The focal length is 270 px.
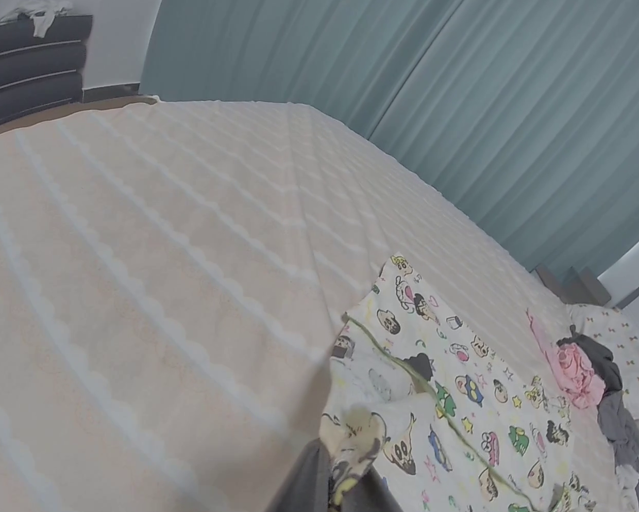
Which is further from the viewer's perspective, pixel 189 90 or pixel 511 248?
pixel 189 90

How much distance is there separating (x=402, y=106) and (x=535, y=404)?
1.37 meters

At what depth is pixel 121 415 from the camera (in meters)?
0.14

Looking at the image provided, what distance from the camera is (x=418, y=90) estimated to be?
47.10 inches

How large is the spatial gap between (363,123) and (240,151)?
104.4 centimetres

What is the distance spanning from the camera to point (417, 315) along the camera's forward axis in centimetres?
37.6

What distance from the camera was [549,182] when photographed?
114.5cm

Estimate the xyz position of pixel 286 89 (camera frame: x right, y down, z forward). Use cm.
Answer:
(-18.4, -92.7, 138.8)

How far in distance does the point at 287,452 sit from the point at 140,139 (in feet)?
1.69

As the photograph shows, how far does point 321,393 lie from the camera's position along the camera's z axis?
8.59 inches

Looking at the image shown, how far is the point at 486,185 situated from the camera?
1288 mm

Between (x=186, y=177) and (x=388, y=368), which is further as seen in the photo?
(x=186, y=177)

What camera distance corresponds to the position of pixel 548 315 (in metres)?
0.79

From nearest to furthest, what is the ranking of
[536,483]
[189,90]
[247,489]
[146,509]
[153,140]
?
[146,509] → [247,489] → [536,483] → [153,140] → [189,90]

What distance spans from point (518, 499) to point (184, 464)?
0.39 meters

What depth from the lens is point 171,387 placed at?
17.0 centimetres

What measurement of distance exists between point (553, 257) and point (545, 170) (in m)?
0.61

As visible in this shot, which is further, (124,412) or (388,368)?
(388,368)

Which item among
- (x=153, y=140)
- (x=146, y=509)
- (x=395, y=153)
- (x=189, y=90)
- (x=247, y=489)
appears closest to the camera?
(x=146, y=509)

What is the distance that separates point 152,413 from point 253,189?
0.35 m

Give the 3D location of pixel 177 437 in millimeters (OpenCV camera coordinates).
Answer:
(-101, 121, 145)

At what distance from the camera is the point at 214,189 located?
1.265 feet

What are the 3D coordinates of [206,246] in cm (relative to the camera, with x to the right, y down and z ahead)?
(-12.7, -1.3, 29.4)
